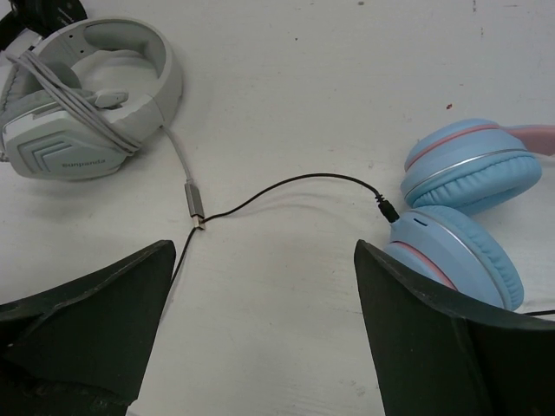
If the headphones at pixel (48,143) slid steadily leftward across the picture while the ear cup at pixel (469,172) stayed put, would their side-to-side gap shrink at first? No.
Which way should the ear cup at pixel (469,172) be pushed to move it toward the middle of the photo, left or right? Left.
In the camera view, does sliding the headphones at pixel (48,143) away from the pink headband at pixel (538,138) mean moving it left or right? Left.
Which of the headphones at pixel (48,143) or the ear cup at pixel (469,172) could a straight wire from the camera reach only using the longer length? The headphones.
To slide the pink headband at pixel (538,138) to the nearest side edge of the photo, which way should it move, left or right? Right.
